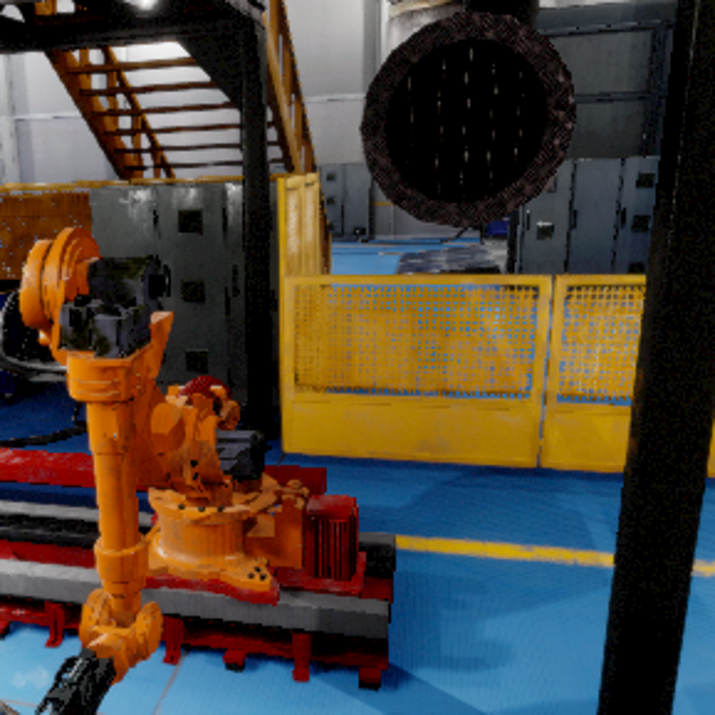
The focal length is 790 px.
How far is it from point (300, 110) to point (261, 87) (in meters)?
3.58

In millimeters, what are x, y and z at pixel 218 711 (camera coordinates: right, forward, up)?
(-639, 3476, -1607)

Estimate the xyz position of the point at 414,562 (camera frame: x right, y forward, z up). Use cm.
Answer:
(30, 495, -126)

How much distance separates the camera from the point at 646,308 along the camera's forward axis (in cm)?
274

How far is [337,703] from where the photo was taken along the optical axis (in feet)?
11.8

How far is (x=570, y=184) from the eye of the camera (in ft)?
45.1

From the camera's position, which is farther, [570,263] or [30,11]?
[570,263]

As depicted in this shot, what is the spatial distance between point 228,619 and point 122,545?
1.28 meters

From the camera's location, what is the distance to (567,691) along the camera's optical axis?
384 cm

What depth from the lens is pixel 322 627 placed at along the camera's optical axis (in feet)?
12.1

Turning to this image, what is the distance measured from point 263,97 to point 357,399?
2544 millimetres

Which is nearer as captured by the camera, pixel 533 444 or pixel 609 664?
pixel 609 664

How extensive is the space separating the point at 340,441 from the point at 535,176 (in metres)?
4.43

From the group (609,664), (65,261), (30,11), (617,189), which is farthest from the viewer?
(617,189)

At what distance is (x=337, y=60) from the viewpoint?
23.3 m

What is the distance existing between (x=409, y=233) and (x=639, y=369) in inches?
859

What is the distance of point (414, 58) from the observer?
7.89 feet

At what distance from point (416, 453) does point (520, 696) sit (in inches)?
117

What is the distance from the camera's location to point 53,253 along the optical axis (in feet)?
8.38

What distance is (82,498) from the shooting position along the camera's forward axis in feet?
18.5

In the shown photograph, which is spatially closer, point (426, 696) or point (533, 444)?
point (426, 696)

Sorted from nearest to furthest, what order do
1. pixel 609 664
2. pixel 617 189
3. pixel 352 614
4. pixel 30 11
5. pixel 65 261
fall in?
pixel 65 261
pixel 609 664
pixel 352 614
pixel 30 11
pixel 617 189

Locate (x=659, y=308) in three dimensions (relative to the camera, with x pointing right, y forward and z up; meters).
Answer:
(0.87, 2.63, 0.14)
